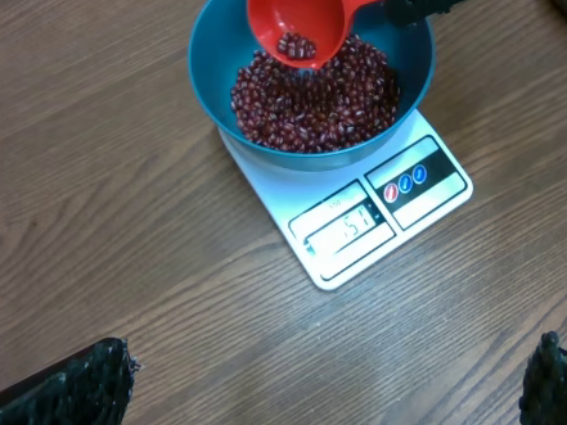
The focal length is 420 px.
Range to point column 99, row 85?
423mm

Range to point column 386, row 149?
338mm

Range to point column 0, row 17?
467mm

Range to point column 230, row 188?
369mm

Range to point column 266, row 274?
340mm

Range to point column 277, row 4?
259mm

